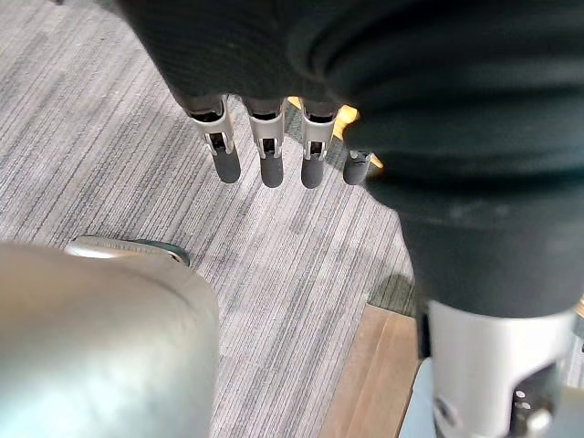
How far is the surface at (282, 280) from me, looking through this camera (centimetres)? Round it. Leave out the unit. 57
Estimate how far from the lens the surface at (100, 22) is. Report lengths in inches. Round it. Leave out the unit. 19
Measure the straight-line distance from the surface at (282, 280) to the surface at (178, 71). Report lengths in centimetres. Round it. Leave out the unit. 51
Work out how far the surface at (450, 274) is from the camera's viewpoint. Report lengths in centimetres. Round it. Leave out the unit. 6
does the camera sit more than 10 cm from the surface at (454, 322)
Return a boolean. False
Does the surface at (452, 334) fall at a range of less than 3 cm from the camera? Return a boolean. False
